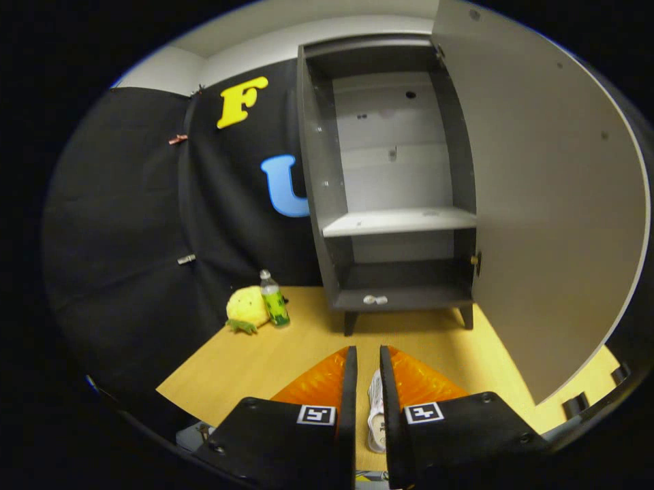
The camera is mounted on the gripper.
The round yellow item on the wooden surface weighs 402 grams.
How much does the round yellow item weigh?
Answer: The round yellow item weighs 402 grams.
What's the additional depth of the dark grey shoe cabinet at (394,169) compared with the small brass knob at (475,260) in meters?
Answer: 0.280 meters
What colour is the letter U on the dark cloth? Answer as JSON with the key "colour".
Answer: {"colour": "blue"}
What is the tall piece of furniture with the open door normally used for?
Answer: It is normally used for storing things.
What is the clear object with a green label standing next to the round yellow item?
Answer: A bottle
The pale shelf at (398,222) is how far from the camera in meters?
Answer: 0.467 meters
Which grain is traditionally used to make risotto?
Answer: Short-grain rice, such as arborio
